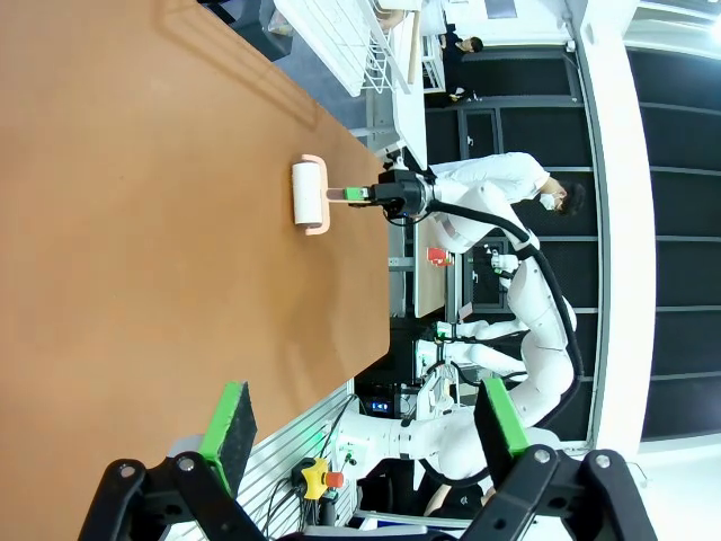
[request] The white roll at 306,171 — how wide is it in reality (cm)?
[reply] roughly 4.4 centimeters
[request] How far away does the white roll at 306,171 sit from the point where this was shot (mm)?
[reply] roughly 645 millimeters
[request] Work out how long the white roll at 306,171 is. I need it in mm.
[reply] roughly 102 millimeters
